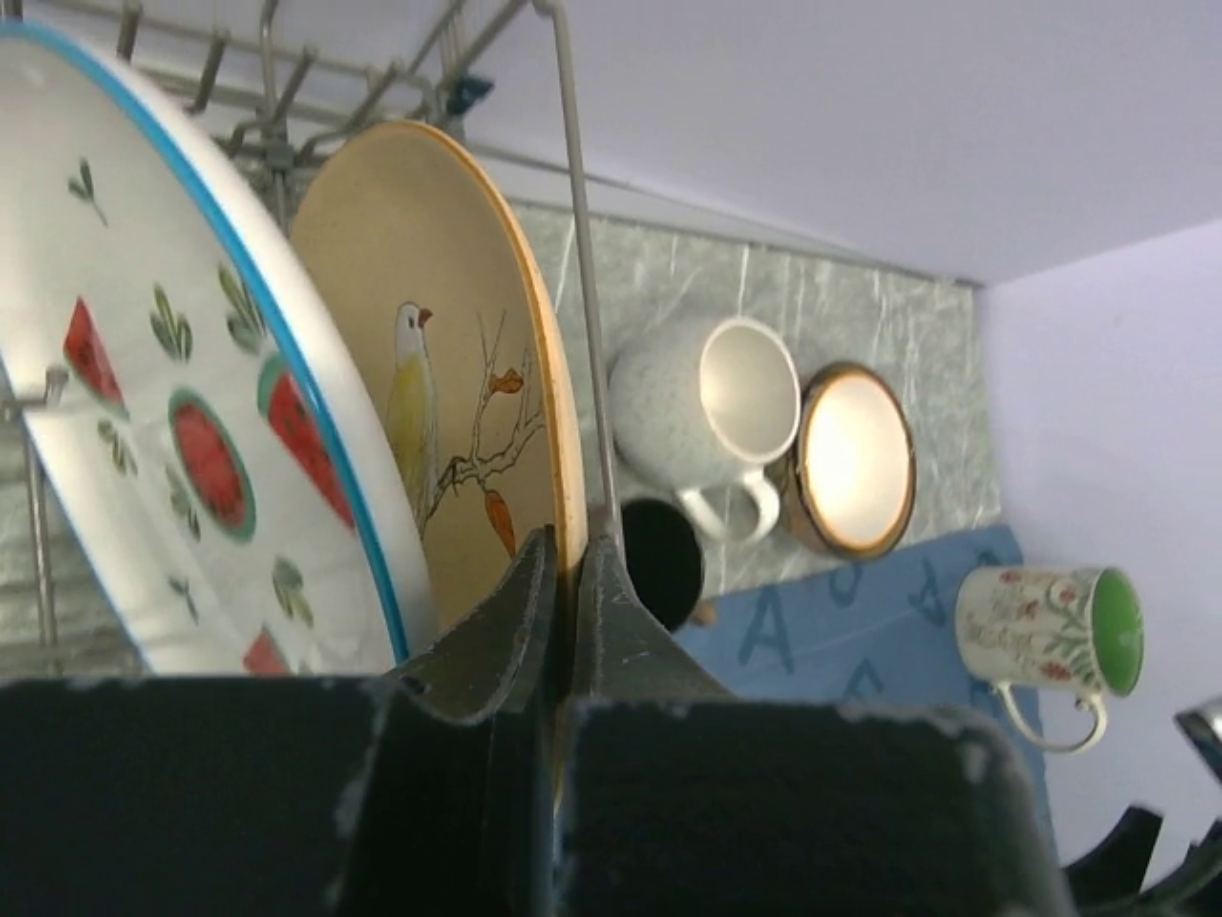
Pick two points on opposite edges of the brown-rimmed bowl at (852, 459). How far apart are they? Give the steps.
Real size ~ 12.6 cm
Opposite edges: (842, 558), (857, 363)
Size in the image = sqrt((857 - 842)**2 + (558 - 363)**2) = 196 px
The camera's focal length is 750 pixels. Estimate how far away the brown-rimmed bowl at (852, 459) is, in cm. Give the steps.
Depth = focal length * real size / size in the image = 750 * 12.6 / 196 = 48.2 cm
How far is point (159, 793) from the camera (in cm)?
3.1
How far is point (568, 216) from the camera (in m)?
0.44
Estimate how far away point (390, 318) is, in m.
0.19
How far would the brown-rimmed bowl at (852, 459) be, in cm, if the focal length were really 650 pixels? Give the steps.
Depth = focal length * real size / size in the image = 650 * 12.6 / 196 = 41.8 cm
